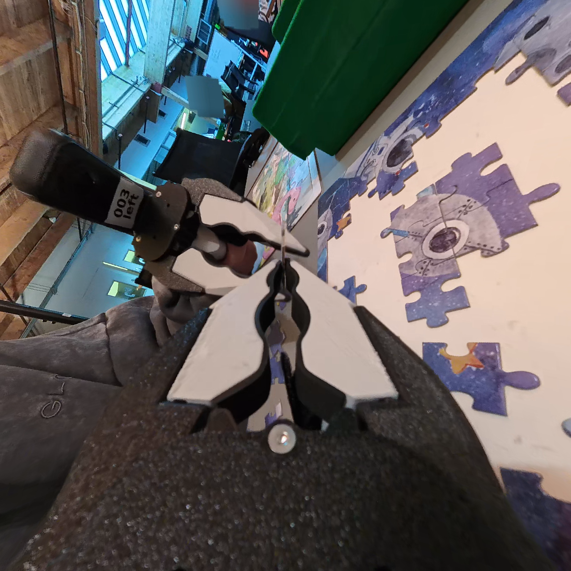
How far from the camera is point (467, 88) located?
0.491 ft

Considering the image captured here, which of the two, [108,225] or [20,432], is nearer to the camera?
[108,225]

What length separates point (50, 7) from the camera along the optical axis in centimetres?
302.9

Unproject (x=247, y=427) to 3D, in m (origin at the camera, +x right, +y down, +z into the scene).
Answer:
(-0.041, 0.154, 0.259)

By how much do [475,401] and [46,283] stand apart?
666.7 centimetres

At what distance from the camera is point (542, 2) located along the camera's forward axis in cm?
12.7

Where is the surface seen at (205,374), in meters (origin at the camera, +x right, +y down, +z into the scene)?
(-0.023, 0.026, 0.069)

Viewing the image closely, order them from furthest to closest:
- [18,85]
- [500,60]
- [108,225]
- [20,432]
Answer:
[18,85] → [20,432] → [108,225] → [500,60]

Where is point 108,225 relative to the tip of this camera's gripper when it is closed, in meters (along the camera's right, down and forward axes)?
(-0.145, -0.034, 0.045)

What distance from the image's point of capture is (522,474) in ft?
0.269

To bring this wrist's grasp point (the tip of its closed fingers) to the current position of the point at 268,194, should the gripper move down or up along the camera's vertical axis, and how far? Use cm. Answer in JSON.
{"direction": "up", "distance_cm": 16.4}

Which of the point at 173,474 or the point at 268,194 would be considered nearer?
the point at 173,474

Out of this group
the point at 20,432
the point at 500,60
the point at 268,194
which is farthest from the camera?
the point at 268,194

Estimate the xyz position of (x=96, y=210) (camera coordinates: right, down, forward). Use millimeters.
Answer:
(-141, -56, 179)

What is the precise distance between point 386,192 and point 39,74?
603.3 centimetres

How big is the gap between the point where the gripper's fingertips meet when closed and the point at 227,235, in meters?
0.082

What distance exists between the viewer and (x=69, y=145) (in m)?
0.146

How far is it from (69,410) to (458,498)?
1.386 ft

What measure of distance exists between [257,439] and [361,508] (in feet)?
0.073

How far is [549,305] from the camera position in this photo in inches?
3.55

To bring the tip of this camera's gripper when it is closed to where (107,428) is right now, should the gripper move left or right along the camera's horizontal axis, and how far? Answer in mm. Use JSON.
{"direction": "left", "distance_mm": 42}

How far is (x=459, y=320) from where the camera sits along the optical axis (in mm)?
115

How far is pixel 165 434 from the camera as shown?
0.183 feet

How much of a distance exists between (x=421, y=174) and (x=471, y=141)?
0.030 m

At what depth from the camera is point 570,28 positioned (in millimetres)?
112

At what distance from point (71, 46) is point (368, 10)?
6113 millimetres

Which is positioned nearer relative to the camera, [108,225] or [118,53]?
[108,225]
